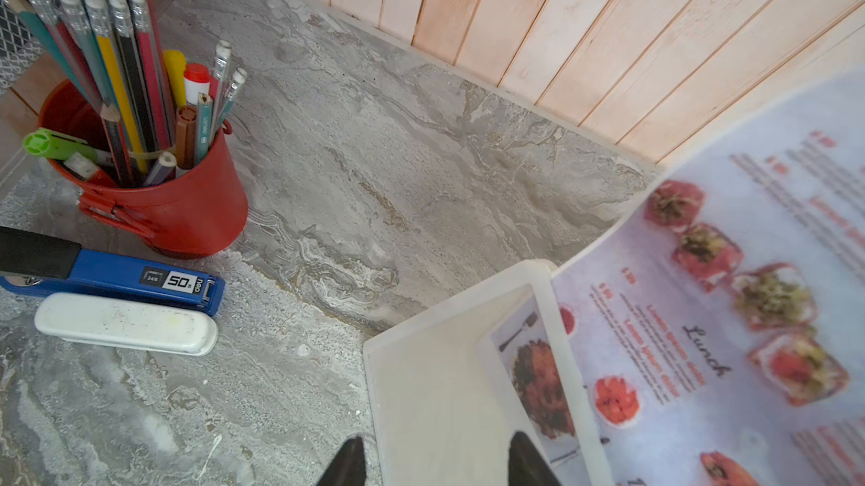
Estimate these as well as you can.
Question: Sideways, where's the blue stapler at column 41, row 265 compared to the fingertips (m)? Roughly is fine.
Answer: Just about 0.27m to the left.

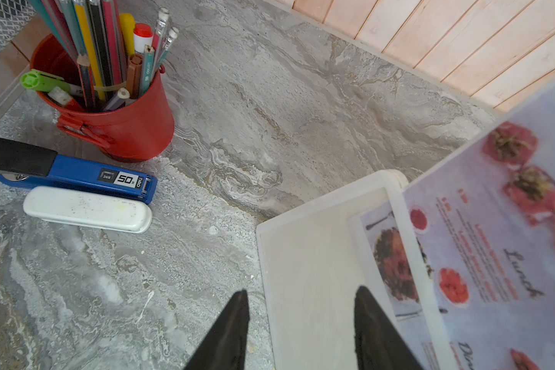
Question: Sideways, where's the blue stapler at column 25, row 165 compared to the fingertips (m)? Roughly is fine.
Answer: Just about 0.26m to the left.

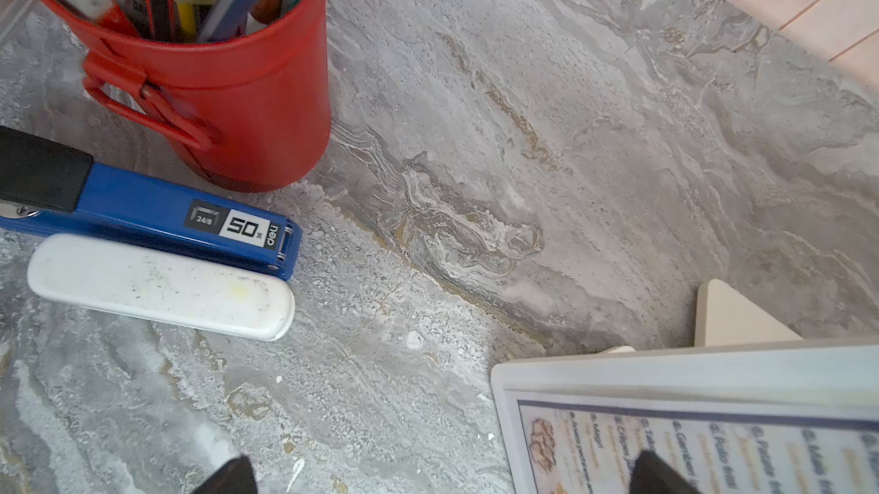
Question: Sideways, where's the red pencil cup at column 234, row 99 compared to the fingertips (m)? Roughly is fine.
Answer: Just about 0.08m to the left.

